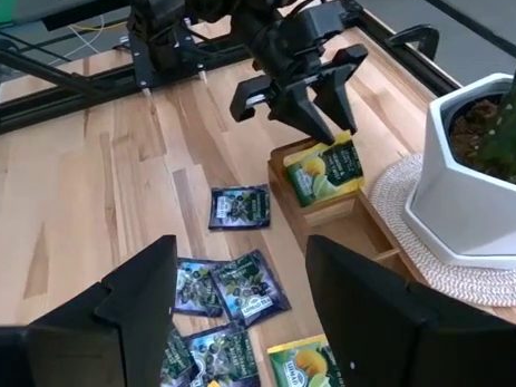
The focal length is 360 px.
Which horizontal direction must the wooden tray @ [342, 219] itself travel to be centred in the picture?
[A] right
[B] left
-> B
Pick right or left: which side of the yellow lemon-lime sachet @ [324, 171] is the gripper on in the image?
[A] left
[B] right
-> A
